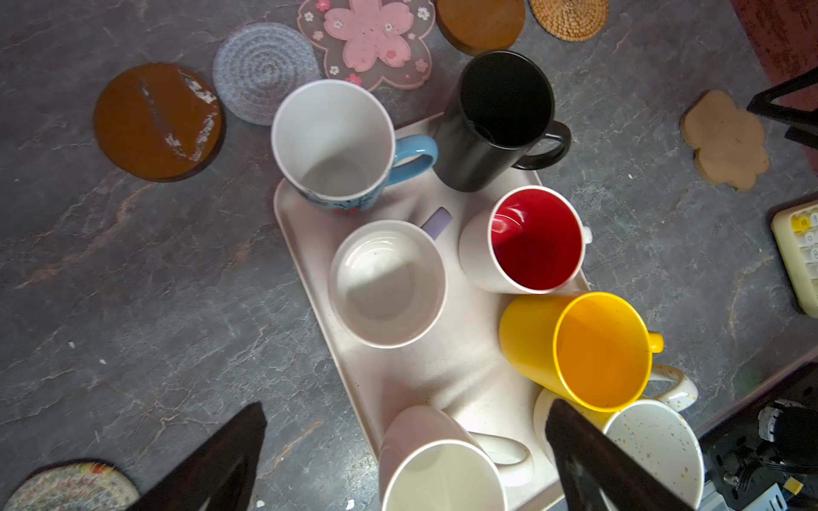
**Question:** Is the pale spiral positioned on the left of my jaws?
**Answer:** Yes.

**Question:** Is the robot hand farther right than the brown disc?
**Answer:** Yes.

